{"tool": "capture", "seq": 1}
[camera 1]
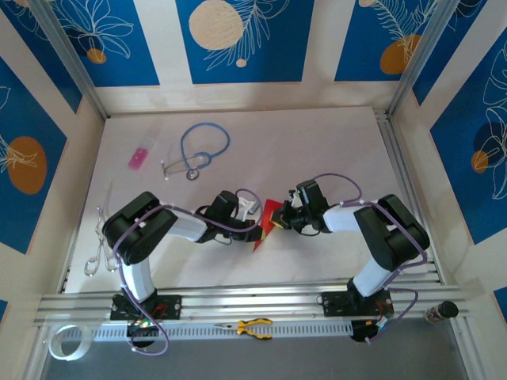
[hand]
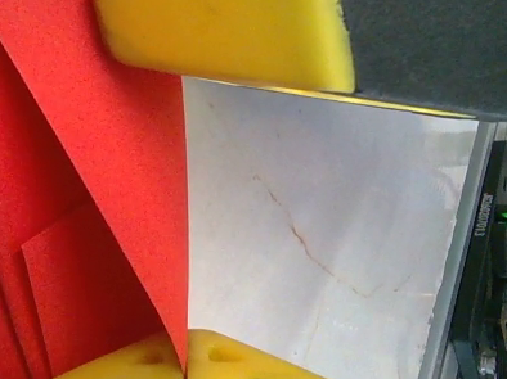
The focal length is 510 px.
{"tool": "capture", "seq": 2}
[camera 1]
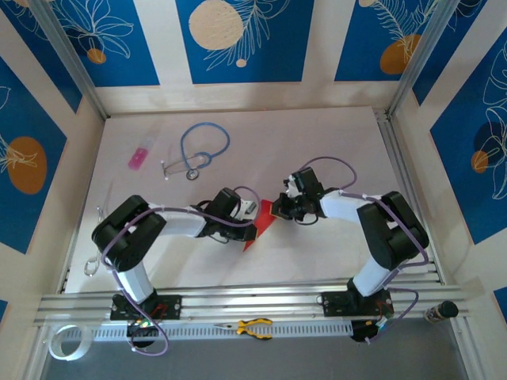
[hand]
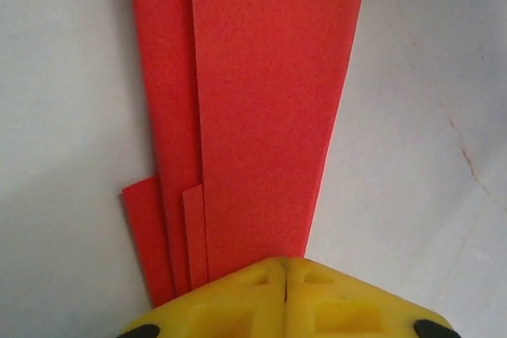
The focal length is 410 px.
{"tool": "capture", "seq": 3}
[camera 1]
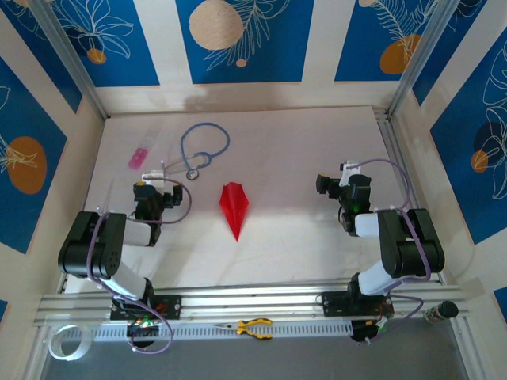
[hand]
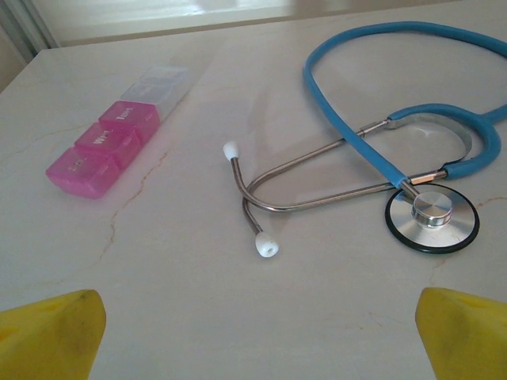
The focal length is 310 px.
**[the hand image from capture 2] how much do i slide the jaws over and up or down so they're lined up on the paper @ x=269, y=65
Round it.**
You'd go 0 centimeters left and 5 centimeters up.

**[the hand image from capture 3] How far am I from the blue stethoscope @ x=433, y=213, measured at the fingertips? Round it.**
Something like 12 centimeters.

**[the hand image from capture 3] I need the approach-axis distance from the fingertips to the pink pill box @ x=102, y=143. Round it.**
The pink pill box @ x=102, y=143 is 15 centimeters ahead.

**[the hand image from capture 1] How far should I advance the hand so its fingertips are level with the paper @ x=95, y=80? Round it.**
About 1 centimeter along the axis.

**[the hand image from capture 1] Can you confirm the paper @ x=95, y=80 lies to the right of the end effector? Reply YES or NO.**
NO

